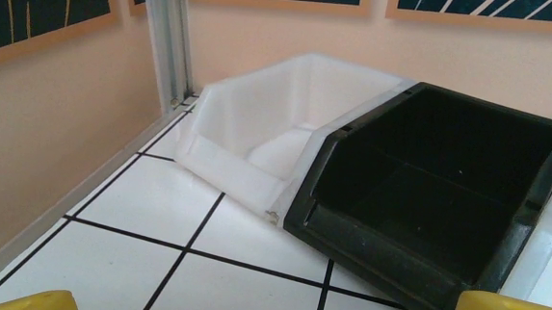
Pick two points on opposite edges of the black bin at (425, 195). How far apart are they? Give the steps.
Physical size ≈ 12.0 cm
Edge pixels: (332, 133), (526, 240)
Size in pixels = √((526 − 332)² + (240 − 133)²) = 222 px
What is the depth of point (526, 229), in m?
0.191
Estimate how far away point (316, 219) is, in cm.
24.2
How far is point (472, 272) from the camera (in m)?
0.255
